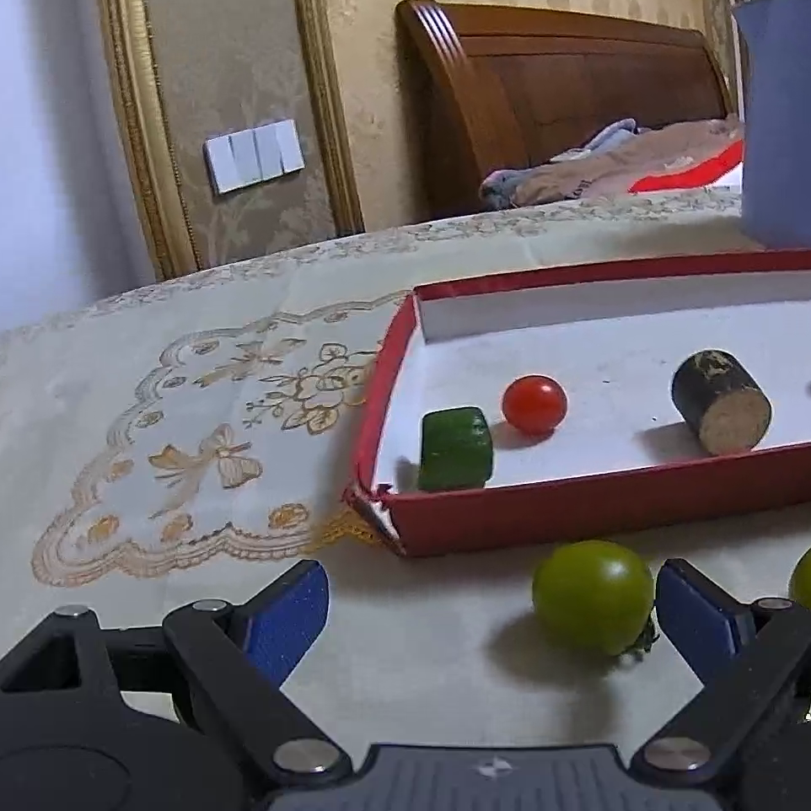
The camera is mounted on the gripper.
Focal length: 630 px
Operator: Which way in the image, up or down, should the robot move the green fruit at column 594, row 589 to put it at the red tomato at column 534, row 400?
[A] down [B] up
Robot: [B] up
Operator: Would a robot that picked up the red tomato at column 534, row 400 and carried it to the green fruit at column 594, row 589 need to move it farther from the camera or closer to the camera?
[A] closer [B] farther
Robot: [A] closer
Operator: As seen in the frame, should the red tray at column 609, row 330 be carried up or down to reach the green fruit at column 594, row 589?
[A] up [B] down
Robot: [B] down
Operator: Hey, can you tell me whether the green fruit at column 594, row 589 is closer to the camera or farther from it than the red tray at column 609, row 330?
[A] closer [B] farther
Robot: [A] closer
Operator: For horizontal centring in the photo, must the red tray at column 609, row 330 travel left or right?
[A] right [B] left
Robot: [B] left
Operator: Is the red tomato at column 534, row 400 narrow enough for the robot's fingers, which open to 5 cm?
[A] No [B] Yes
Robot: [B] Yes
